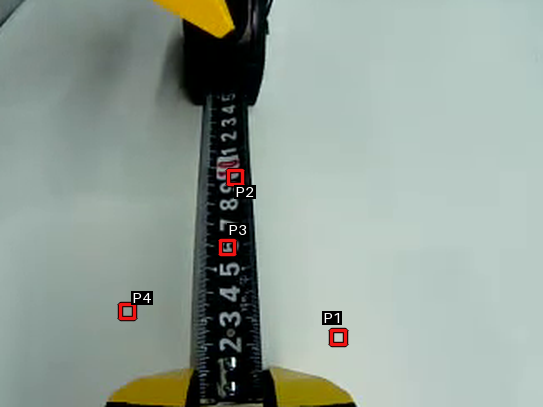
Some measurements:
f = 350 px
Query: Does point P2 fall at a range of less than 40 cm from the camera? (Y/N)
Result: Y
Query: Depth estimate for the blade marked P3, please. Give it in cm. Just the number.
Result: 13.7
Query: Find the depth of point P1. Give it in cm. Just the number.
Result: 13.8
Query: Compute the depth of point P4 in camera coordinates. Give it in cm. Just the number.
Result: 13.5
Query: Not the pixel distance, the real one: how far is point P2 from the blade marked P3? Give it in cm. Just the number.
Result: 3.3
